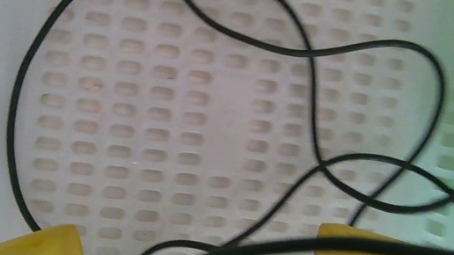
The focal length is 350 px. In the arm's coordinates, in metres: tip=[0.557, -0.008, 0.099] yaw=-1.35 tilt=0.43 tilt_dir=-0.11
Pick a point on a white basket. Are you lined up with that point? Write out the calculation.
White basket: at (163, 129)
Going straight down, the gripper lands at: (177, 185)
Error right in the picture ≈ -0.007 m
Error up in the picture ≈ 0.025 m
Picture right, in the arm's axes = (cos(yaw), sin(yaw)) = (cos(-1.35), sin(-1.35)) = (0.219, -0.976)
Picture up, in the arm's axes = (-sin(yaw), cos(yaw)) = (0.976, 0.219)
Move = error right × picture right + error up × picture up = -0.007 × (0.219, -0.976) + 0.025 × (0.976, 0.219) = (0.023, 0.012) m
New position = tip + move = (0.557, -0.008) + (0.023, 0.012) = (0.580, 0.004) m
Length of the move = √(0.023² + 0.012²) = 0.026 m
Lined up (within 0.02 m)? 0.026 ≥ 0.02, so no
